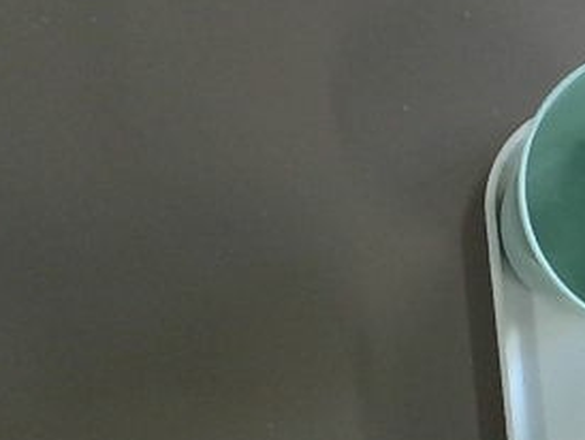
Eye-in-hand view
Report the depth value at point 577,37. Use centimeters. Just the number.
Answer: 33.7
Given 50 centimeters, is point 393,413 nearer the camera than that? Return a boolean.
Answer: true
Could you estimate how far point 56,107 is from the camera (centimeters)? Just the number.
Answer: 33.7
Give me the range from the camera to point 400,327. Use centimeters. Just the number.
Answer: 32.6
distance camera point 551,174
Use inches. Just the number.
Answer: 12.9
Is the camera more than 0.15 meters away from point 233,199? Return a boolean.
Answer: true
